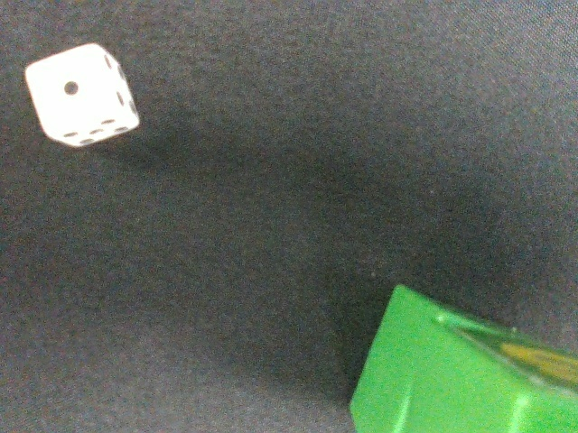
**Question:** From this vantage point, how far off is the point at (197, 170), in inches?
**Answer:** It's about 5.1 inches away.

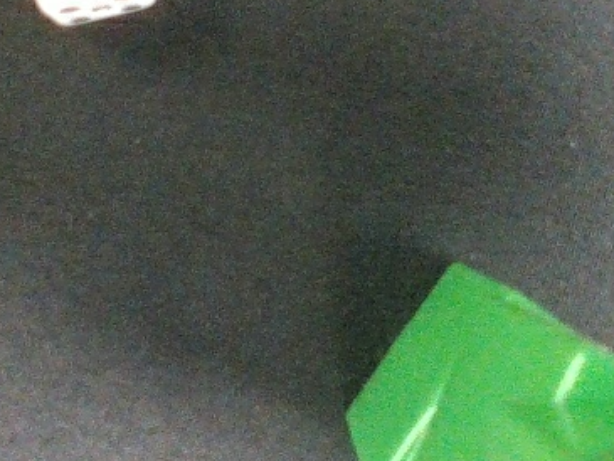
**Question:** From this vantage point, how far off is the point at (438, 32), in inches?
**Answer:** It's about 6.5 inches away.

